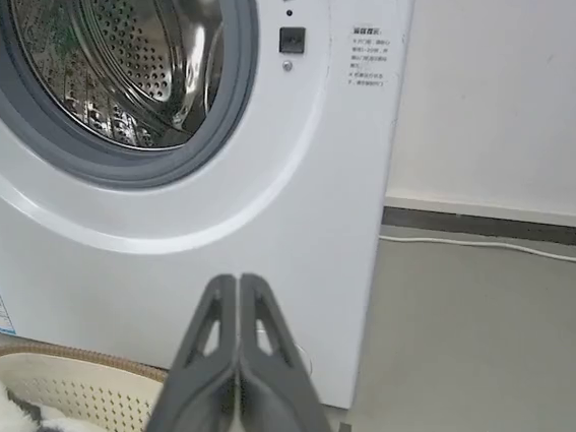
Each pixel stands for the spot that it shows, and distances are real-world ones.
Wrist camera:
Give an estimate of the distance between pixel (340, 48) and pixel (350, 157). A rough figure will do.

The distance is about 4 in.

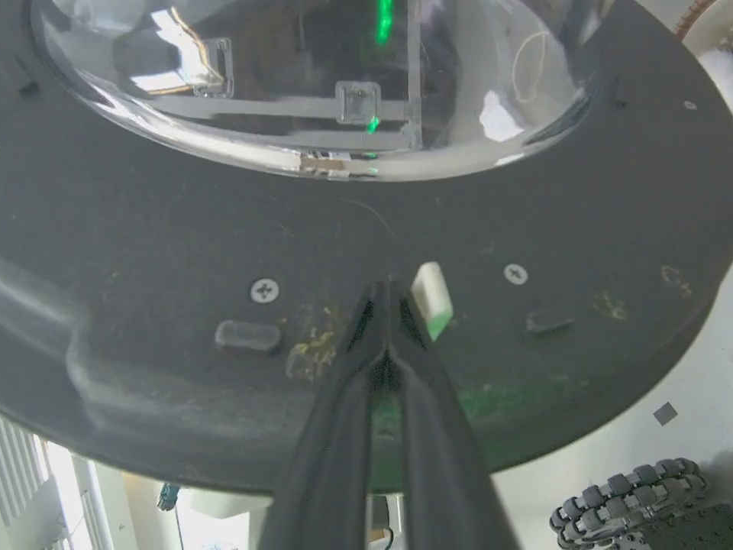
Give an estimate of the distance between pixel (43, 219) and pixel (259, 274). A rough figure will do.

The distance is about 3 in.

